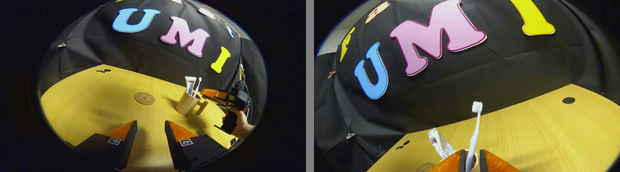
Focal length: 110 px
Input: How far away does the spot at (x=385, y=112) sit from the point where this was shot? Report lengths in millimeters. No need to be exact. Just the number.
Output: 542
Input: Estimate how far from the lens the spot at (x=538, y=50) is. Report lengths in millimeters. No need to be exact. Just the number.
Output: 343
Input: Depth check: is the spot at (x=424, y=110) in front of the coaster at pixel (x=424, y=168) from the camera's point of view? (Y/N)
Output: N.
Input: What's the straight distance from the spot at (x=560, y=136) over to the coaster at pixel (x=424, y=168)? Report lengths in millimeters. No need to be exact. Just the number.
Output: 414
Input: The spot at (x=475, y=42): more than 200 millimeters from the lens or not? (Y/N)
Output: Y.
Input: distance from camera to the spot at (x=413, y=117)? Report lengths in millimeters. No need to be exact. Just the number.
Output: 547
Input: In terms of depth, which comes first from the camera: the spot at (x=560, y=136) or the spot at (x=544, y=120)?
Output: spot at (x=560, y=136)
Input: How far is the spot at (x=413, y=117) away from the spot at (x=385, y=112)? Report lengths in millimeters. No need to be exact. Just the number.
Output: 215
